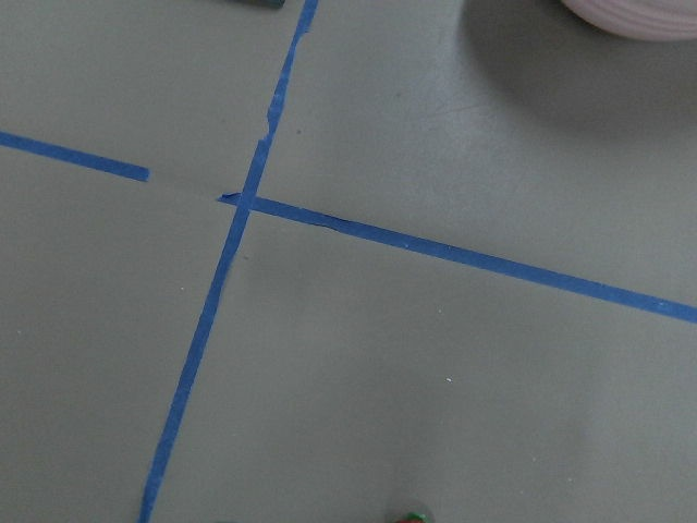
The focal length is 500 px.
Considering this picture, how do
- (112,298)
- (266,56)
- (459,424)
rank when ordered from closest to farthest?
(459,424)
(112,298)
(266,56)

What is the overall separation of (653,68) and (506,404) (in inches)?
9.87

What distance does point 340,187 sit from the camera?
33.9cm

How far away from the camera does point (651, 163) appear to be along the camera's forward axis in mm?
333

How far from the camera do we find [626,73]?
345 millimetres

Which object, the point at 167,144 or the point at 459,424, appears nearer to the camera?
the point at 459,424

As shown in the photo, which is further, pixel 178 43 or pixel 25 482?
pixel 178 43

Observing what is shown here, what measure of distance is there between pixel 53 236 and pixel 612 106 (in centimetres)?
39.0

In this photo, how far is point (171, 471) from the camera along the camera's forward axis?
1.024ft

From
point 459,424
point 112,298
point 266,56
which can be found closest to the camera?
point 459,424

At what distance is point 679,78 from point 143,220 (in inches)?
14.89

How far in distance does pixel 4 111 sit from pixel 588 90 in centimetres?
41.2

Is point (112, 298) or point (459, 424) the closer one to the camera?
point (459, 424)

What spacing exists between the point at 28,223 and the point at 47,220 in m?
0.01

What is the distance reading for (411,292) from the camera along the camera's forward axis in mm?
325

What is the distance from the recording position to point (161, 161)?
1.142 feet

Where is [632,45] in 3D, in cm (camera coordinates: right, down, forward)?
(19.6, -14.9, 34.9)

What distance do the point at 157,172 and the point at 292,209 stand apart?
0.10 metres

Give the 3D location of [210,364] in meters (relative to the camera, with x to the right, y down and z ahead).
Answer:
(-0.089, 0.067, 0.323)

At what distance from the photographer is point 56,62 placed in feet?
1.20

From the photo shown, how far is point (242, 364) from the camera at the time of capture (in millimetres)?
322

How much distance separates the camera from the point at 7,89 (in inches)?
14.31

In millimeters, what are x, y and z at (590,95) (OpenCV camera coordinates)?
(164, -112, 343)
